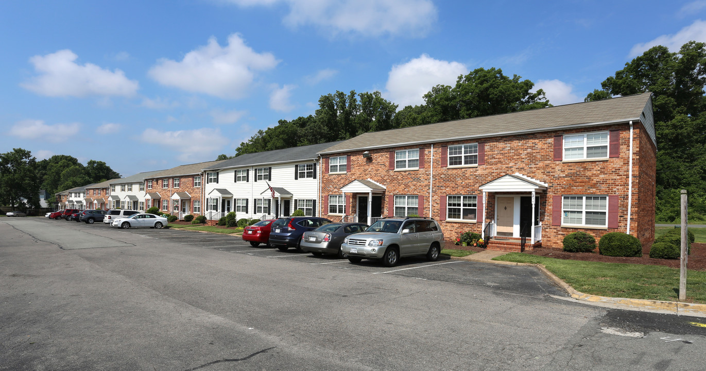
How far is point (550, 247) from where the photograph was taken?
18.4 m

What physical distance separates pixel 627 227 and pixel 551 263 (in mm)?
5506

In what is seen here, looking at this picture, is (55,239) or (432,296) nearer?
(432,296)

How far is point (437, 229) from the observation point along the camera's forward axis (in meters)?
15.4

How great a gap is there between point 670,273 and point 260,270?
11976 mm

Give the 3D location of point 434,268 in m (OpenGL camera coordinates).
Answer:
(2.69, -2.73, -12.81)

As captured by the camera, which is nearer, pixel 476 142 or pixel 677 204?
pixel 476 142

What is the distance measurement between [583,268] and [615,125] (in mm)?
8057

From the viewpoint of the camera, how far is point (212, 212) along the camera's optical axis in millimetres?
41031

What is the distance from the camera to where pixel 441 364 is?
15.4ft

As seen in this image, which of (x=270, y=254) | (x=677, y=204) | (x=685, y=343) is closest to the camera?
(x=685, y=343)

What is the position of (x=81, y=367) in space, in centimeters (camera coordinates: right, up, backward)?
(-312, -209, -448)

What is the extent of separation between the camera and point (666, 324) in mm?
6688

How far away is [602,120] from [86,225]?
4312 centimetres

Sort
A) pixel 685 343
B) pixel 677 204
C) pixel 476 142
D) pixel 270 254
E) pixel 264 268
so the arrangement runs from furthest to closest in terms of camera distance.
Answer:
1. pixel 677 204
2. pixel 476 142
3. pixel 270 254
4. pixel 264 268
5. pixel 685 343

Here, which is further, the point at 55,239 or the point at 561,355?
the point at 55,239

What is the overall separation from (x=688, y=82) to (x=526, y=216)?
36042mm

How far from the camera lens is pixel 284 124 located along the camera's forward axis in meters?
68.8

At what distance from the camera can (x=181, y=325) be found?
6.12 m

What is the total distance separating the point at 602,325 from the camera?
6527 mm

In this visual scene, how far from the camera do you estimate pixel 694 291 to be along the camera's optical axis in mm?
8766

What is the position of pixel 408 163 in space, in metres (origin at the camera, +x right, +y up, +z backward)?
(3.44, 1.39, -24.16)

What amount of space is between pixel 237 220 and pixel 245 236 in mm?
17738
